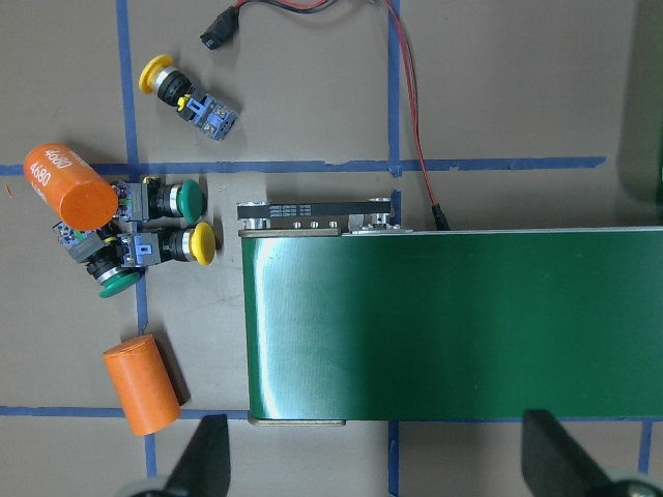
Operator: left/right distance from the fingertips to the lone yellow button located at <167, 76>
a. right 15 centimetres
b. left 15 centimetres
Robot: b.
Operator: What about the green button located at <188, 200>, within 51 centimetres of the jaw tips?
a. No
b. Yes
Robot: b.
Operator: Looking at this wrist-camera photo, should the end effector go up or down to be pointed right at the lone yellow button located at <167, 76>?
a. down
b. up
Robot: b.
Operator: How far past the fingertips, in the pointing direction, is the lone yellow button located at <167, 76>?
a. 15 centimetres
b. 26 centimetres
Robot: b.
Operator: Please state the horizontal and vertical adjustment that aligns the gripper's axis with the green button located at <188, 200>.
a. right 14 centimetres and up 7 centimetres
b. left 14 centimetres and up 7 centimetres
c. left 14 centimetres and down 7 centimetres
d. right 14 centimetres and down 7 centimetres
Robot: b.
